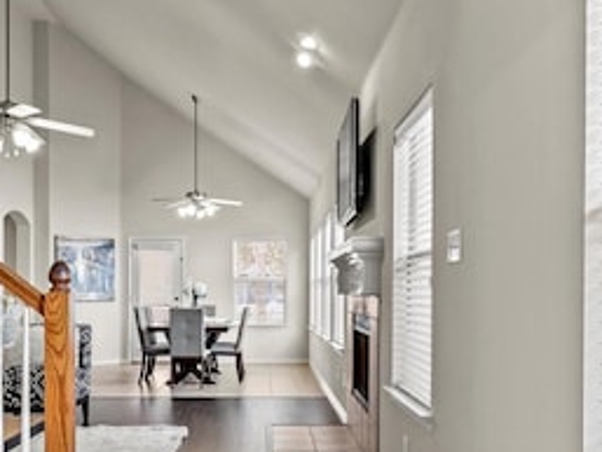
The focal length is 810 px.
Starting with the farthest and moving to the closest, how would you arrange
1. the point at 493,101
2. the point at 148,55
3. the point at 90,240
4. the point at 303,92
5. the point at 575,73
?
the point at 90,240 > the point at 148,55 > the point at 303,92 > the point at 493,101 > the point at 575,73

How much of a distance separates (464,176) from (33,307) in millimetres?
1514

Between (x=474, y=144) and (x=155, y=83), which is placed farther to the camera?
(x=155, y=83)

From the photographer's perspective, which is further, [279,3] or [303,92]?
[303,92]

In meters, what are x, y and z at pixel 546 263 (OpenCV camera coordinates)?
(0.60, 0.09, 2.00)

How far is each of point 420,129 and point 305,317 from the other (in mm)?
8098

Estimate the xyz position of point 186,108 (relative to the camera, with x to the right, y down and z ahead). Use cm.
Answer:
(-159, -160, 1117)

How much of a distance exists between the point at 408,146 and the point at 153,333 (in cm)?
625

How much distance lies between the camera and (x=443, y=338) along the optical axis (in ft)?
10.1

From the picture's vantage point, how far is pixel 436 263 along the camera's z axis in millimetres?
3232

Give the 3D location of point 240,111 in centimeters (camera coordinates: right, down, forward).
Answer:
(-66, -122, 868)

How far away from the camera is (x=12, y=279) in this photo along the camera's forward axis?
2.58 meters

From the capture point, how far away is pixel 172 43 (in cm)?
771

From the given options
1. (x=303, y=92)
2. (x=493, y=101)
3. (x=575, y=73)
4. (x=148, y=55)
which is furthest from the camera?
(x=148, y=55)

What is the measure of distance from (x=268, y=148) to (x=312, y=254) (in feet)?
6.00

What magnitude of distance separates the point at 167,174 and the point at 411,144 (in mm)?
8198

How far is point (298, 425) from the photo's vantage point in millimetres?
6338

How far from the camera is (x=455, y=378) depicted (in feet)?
9.45

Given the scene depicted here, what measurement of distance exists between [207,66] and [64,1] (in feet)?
8.02

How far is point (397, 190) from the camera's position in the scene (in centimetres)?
422

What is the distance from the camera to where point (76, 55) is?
11064 millimetres

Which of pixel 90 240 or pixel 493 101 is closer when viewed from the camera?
pixel 493 101

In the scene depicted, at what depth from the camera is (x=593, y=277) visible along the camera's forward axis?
5.68 ft
